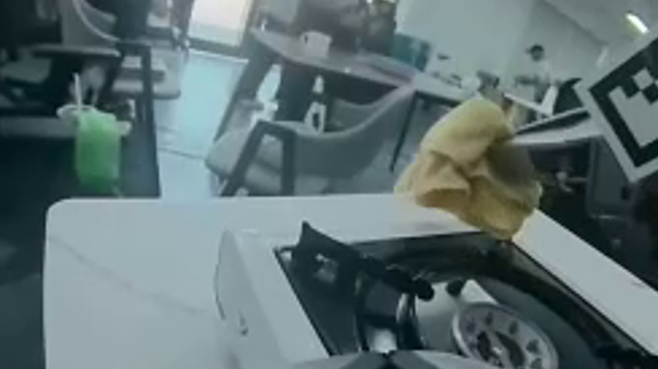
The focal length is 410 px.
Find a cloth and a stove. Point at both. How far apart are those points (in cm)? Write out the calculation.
Cloth: pixel (473, 160), depth: about 32.9 cm
Stove: pixel (462, 313), depth: about 24.6 cm
Offset across the image: about 9.8 cm
Depth offset = 32.9 - 24.6 = 8.3 cm
Straight-line distance = sqrt(offset across the image^2 + depth offset^2) = sqrt(9.8^2 + 8.3^2) = 12.8 cm
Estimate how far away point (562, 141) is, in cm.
25.5
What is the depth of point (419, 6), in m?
4.706
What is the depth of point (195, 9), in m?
3.809
